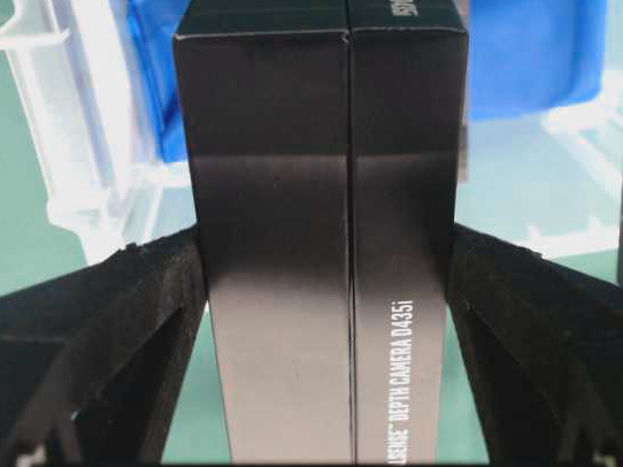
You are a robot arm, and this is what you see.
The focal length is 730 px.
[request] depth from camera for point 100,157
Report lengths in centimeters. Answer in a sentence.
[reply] The camera is separated from point 100,157 by 30.9 cm.
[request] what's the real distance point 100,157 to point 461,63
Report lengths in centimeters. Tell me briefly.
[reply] Straight-line distance, point 100,157 to point 461,63: 21.5 cm.
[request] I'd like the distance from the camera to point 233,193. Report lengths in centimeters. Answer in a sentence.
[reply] Point 233,193 is at a depth of 14.4 cm.
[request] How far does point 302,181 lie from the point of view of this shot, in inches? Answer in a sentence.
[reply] Point 302,181 appears at a camera distance of 5.6 in.
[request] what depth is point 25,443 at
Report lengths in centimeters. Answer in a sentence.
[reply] Relative to the camera, point 25,443 sits at a depth of 8.8 cm.
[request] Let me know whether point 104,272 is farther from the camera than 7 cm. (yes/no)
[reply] Yes
